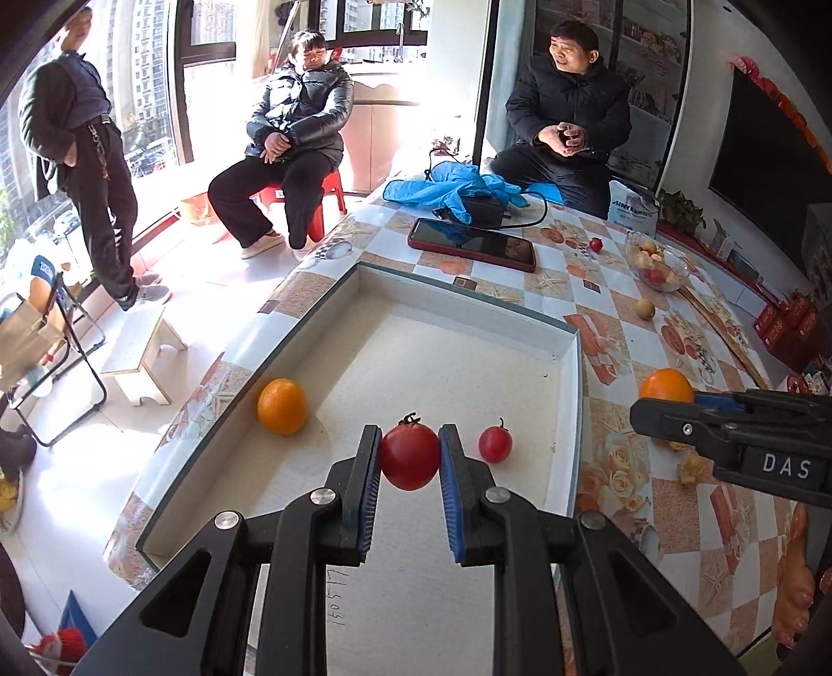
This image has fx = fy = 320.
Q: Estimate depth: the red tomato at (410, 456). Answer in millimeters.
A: 107mm
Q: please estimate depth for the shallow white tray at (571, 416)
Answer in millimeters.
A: 198mm
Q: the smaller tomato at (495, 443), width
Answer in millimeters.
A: 23mm
